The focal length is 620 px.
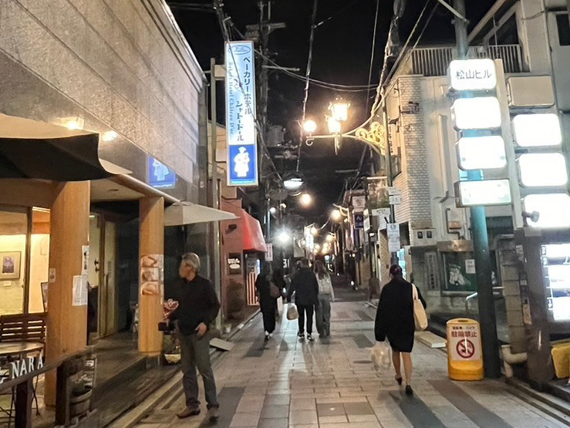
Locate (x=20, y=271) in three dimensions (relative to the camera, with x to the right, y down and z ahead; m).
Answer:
(-5.11, 1.06, 12.23)

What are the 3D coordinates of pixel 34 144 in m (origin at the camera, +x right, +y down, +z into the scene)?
(-2.28, -0.64, 5.62)

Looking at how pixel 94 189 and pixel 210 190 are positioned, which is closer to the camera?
pixel 94 189

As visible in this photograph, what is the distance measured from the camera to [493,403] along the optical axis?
8917 millimetres

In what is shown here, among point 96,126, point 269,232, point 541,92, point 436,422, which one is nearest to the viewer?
point 436,422

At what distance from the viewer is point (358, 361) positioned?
13013 millimetres

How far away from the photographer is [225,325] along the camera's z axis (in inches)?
796

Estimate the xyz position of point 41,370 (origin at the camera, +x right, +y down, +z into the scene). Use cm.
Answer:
(-230, 145, 610)

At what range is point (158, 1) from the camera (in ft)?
46.3

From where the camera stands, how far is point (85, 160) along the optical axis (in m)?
5.42

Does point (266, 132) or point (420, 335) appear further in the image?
point (266, 132)

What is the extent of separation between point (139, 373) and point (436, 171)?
15827 millimetres

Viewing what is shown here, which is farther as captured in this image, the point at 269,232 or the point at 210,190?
the point at 269,232

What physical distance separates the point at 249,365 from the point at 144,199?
157 inches

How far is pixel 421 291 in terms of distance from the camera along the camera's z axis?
25.9 metres

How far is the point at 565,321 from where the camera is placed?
32.6 ft

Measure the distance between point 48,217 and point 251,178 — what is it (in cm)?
669

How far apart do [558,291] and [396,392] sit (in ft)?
9.69

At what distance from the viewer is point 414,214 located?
82.2ft

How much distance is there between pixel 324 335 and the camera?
667 inches

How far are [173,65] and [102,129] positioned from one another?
637 cm

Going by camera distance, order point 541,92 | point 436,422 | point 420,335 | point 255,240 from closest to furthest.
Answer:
point 436,422, point 541,92, point 420,335, point 255,240

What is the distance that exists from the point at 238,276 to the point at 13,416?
720 inches
